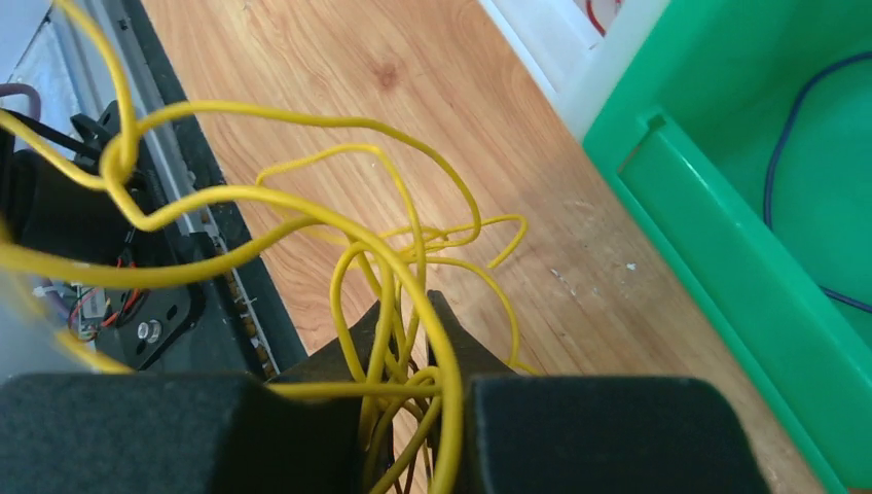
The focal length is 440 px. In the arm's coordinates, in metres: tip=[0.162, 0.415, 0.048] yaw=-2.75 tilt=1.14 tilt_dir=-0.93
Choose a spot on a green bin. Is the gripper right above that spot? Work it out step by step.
Green bin: at (786, 259)
Spot straight below the gripper: (461, 309)
Error right in the image ≈ 0.100 m
Error up in the image ≈ 0.005 m
Image right, in the arm's axes = (cos(yaw), sin(yaw)) = (cos(-2.75), sin(-2.75)) = (-0.924, -0.382)
Image up, in the arm's axes = (-sin(yaw), cos(yaw)) = (0.382, -0.924)
Move = error right × image right + error up × image up = 0.100 × (-0.924, -0.382) + 0.005 × (0.382, -0.924) = (-0.090, -0.043) m
Target = tip + move = (0.162, 0.415) + (-0.090, -0.043) = (0.072, 0.372) m
Distance to move = √((-0.090)² + (-0.043)²) = 0.100 m
Lined up (within 0.02 m)? 0.100 ≥ 0.02, so no
